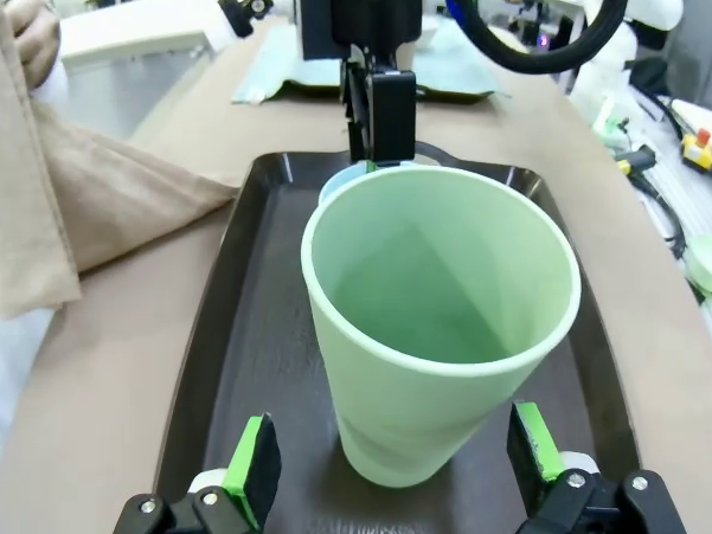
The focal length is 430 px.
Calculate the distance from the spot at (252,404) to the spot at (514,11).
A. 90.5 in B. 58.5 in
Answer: A. 90.5 in
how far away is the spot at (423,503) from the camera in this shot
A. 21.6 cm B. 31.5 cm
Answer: A. 21.6 cm
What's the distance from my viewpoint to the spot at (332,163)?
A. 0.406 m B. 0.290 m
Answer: A. 0.406 m
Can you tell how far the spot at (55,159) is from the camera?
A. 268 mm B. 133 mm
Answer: A. 268 mm
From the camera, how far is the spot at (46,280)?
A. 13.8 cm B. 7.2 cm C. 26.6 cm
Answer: C. 26.6 cm
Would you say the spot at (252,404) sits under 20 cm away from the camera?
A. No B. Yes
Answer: A. No
